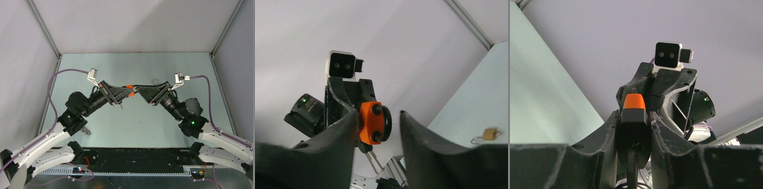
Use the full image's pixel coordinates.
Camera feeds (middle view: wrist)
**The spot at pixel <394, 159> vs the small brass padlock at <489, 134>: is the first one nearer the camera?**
no

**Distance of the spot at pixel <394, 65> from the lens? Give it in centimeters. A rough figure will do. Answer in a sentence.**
Looking through the camera, the spot at pixel <394, 65> is about 78 centimeters away.

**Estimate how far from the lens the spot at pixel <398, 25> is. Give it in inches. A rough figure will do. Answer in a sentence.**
The spot at pixel <398, 25> is at a depth of 30 inches.

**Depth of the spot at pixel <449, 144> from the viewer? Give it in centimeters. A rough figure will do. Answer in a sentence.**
The camera is separated from the spot at pixel <449, 144> by 7 centimeters.

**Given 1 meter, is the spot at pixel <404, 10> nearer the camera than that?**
yes

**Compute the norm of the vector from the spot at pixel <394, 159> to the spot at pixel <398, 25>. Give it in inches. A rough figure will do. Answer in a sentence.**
A straight line from the spot at pixel <394, 159> to the spot at pixel <398, 25> would be 24 inches long.

